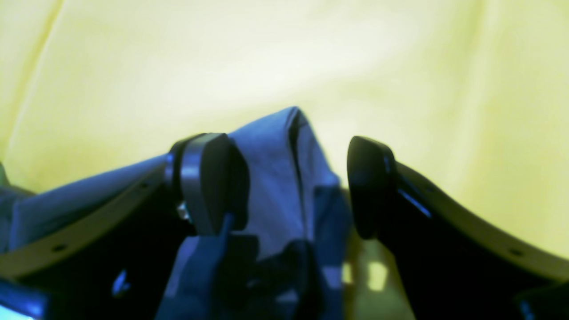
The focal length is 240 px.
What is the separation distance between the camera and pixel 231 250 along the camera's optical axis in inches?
4.76

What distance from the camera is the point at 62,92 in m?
0.145

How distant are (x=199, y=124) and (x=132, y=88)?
0.153ft

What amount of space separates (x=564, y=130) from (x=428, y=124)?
0.087m

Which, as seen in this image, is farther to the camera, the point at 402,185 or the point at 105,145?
the point at 105,145

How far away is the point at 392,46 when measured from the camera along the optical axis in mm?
152

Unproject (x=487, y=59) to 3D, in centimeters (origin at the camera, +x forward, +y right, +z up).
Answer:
(15.2, 12.8, 6.4)

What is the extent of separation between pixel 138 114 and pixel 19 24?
0.099 metres

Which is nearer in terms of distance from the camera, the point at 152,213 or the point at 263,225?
the point at 152,213

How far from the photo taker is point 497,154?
14.5 centimetres

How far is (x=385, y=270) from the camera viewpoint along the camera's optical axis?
12.1 centimetres

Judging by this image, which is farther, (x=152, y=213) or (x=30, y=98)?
(x=30, y=98)

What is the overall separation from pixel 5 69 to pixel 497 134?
304 millimetres

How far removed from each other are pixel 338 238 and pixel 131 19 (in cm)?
17.8

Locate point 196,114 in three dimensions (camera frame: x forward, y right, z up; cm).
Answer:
(14.5, -5.3, 2.7)

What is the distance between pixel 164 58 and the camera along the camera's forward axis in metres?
0.148

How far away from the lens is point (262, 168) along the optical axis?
0.394 ft

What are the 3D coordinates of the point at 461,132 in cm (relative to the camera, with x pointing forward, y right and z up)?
(14.7, 10.6, 1.7)

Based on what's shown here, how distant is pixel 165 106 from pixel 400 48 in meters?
0.149

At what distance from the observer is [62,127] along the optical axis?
143 mm

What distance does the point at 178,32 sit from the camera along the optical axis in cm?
15.0
